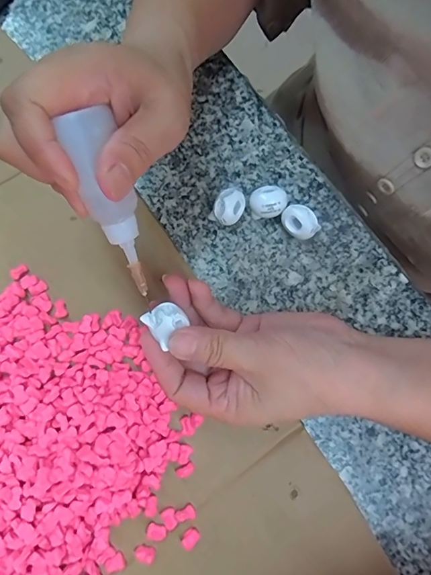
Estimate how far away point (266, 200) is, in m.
0.281
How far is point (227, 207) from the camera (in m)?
0.279
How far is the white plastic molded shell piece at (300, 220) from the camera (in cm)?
28.8
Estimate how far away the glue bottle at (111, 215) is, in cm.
20.0
